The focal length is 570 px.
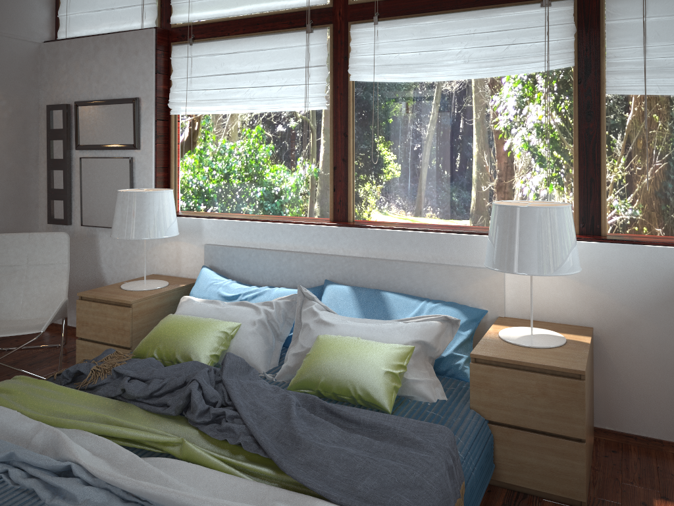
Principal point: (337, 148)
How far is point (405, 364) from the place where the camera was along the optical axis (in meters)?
2.37

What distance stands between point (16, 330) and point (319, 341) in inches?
77.4

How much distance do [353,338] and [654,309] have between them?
53.5 inches

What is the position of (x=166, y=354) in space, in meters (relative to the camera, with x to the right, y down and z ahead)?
(-0.80, 0.97, 2.70)

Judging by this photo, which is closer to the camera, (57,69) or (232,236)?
(232,236)

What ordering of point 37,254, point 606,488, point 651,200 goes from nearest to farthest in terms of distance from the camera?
point 606,488
point 651,200
point 37,254

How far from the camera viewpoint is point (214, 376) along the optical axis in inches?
84.9

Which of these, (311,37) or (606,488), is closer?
(606,488)

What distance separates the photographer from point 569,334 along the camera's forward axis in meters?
2.56

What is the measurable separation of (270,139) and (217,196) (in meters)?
0.57

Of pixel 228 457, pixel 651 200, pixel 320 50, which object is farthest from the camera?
pixel 320 50

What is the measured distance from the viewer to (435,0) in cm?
318

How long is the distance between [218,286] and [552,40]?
2.26 metres

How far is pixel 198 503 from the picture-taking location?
59.2 inches

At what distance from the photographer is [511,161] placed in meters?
3.00

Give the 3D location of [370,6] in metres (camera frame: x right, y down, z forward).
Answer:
(0.20, -0.83, 3.36)

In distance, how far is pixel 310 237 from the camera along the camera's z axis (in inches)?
133

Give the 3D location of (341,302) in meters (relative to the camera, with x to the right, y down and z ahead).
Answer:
(0.02, 0.80, 3.00)

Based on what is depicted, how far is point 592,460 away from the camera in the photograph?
2.47 meters

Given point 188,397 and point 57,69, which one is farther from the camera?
point 57,69

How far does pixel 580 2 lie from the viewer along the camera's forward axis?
2852 millimetres

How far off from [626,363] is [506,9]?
180 centimetres

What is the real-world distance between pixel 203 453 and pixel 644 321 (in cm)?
198
